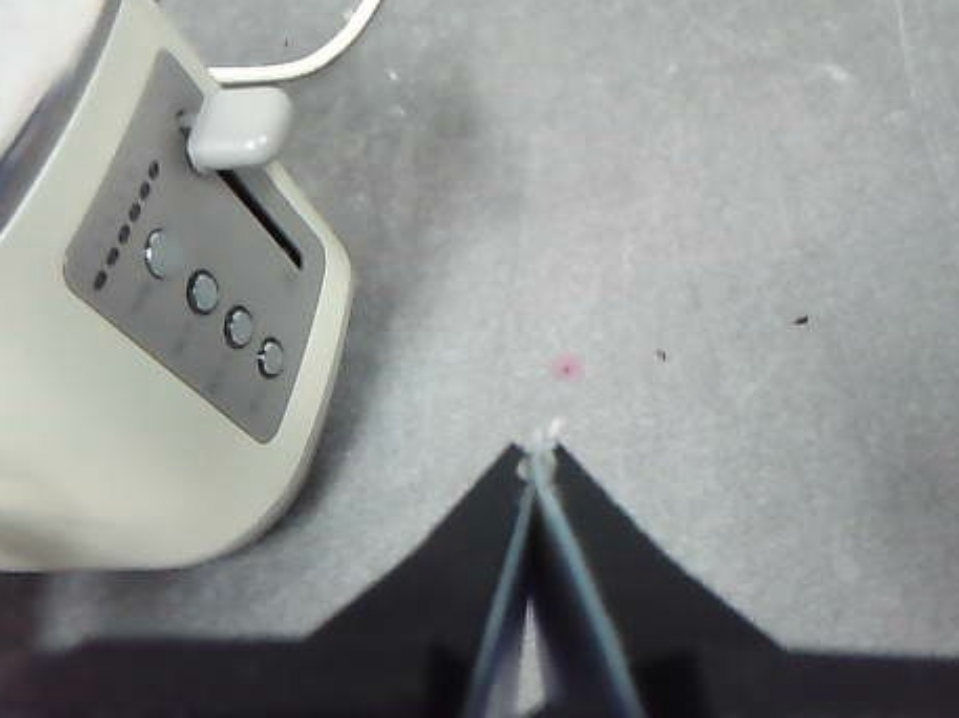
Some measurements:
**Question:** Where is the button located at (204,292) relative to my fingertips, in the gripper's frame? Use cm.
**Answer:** You'd move 10.5 cm to the left, 3.6 cm down and 15.1 cm forward.

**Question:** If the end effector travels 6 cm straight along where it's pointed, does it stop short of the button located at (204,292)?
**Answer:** Yes.

